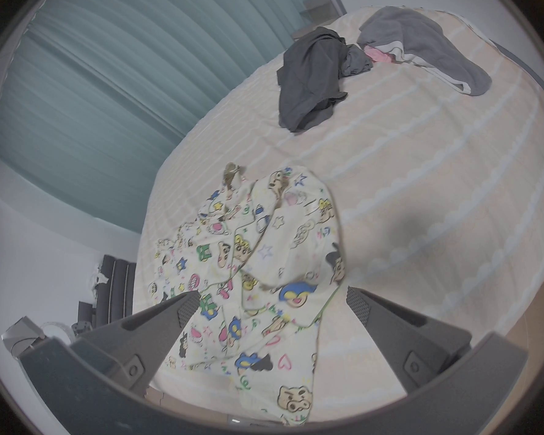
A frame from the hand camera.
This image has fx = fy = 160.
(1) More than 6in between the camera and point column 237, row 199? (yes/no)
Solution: yes
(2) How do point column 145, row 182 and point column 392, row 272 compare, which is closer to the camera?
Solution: Should be point column 392, row 272.
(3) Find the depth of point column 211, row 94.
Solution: Close to 41.5in.
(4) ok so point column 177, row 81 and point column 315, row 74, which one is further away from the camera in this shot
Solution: My answer is point column 177, row 81.
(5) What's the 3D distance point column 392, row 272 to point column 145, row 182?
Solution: The distance is about 80.7in.
